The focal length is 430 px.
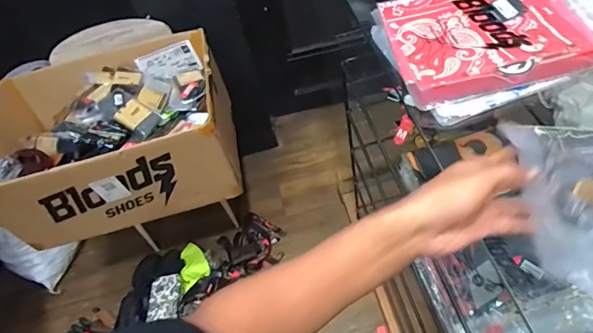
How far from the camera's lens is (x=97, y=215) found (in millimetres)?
1385

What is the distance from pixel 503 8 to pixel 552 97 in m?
1.301

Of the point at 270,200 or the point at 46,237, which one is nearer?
the point at 46,237

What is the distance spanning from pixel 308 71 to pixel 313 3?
313 mm

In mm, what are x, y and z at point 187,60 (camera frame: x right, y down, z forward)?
(-384, -376, 1570)

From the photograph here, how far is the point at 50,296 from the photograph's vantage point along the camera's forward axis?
6.440ft

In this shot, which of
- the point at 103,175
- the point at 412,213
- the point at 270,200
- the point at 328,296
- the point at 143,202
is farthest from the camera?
the point at 270,200

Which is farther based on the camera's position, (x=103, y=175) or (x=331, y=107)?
(x=331, y=107)

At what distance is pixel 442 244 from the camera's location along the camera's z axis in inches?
14.81

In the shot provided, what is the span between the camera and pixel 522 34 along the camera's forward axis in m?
0.610

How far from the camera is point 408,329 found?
1338 mm

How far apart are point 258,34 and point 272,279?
1472 millimetres

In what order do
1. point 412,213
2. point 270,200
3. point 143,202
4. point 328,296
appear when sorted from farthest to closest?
point 270,200 → point 143,202 → point 328,296 → point 412,213

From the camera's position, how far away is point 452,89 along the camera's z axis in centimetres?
57.0

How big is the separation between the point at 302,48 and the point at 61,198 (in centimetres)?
114.9

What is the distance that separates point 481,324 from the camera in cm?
76.6

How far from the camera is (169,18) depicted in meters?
1.412

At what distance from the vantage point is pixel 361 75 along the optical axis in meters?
1.224

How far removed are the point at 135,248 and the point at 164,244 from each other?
142 millimetres

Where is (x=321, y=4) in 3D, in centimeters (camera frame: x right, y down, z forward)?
(11.0, -68.4, 183.2)

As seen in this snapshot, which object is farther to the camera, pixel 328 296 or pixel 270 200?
pixel 270 200

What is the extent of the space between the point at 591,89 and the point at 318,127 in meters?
1.144

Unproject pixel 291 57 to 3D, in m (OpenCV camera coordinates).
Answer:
(-0.020, -0.485, 1.939)
